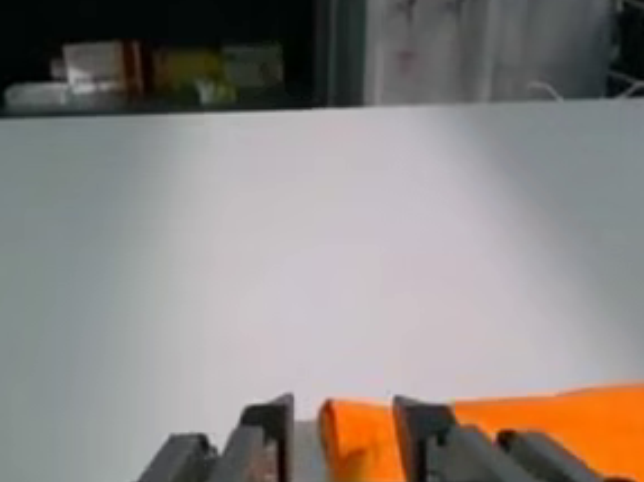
**In this image, is the surface at (270, 45) over 1000 mm away from the camera?
A: No
B: Yes**
B: Yes

**distance from the surface at (483, 241) to the surface at (270, 45)?
A: 927 mm
B: 580 mm
C: 1481 mm**
C: 1481 mm

**I need to know which of the surface at (362, 445) and the surface at (185, 108) is farther from the camera.
A: the surface at (362, 445)
B: the surface at (185, 108)**
B: the surface at (185, 108)

**Which one is farther, camera-wise: the surface at (142, 411) or the surface at (483, 241)?
A: the surface at (142, 411)
B: the surface at (483, 241)**
B: the surface at (483, 241)

**Let me know the depth of the surface at (456, 68).
A: 1670 mm
B: 2801 mm
C: 7888 mm
D: 4701 mm**
A: 1670 mm

